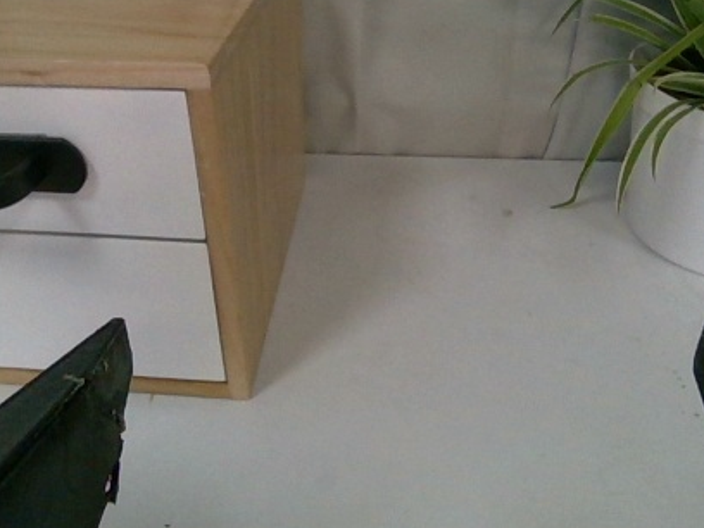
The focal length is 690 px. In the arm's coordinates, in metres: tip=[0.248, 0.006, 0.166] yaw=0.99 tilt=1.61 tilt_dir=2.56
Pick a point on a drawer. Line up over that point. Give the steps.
Drawer: pixel (138, 149)
Spot straight below the gripper: below the image
Error right in the image ≈ -0.101 m
Error up in the image ≈ 0.200 m
Image right, in the arm's axes = (cos(yaw), sin(yaw)) = (cos(0.99), sin(0.99)) = (0.549, 0.836)
Image up, in the arm's axes = (-sin(yaw), cos(yaw)) = (-0.836, 0.549)
Move = error right · image right + error up · image up = -0.101 · (0.549, 0.836) + 0.200 · (-0.836, 0.549) = (-0.223, 0.025) m
New position = tip + move = (0.248, 0.006) + (-0.223, 0.025) = (0.025, 0.031) m
Distance to move = √((-0.223)² + 0.025²) = 0.224 m
Lined up to begin with (within 0.02 m)? 0.224 ≥ 0.02, so no
